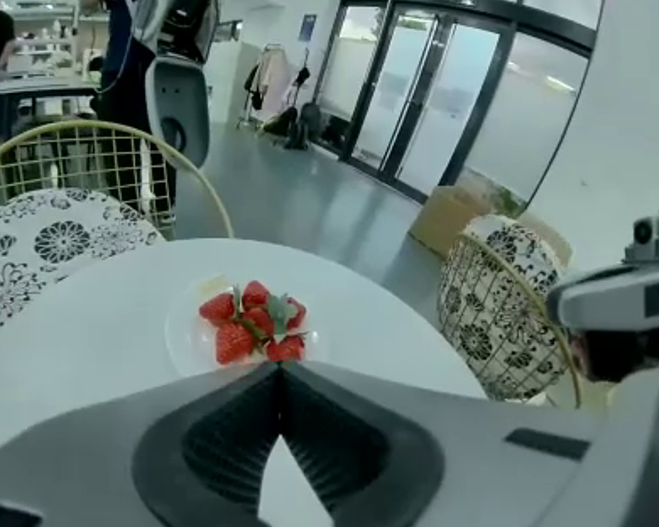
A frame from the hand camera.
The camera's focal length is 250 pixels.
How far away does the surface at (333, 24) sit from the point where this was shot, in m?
Looking through the camera, the surface at (333, 24) is about 3.025 meters away.
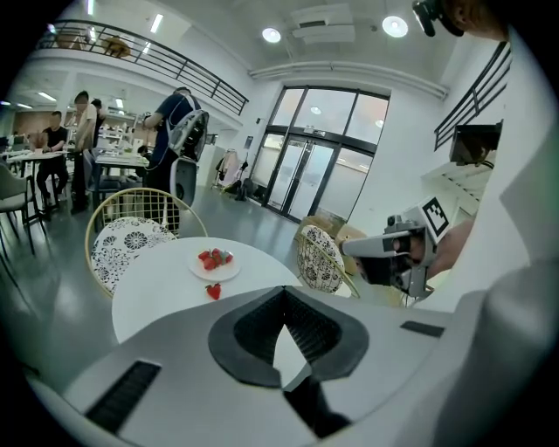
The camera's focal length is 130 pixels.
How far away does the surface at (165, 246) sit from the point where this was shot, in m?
Looking through the camera, the surface at (165, 246) is about 0.328 meters away.
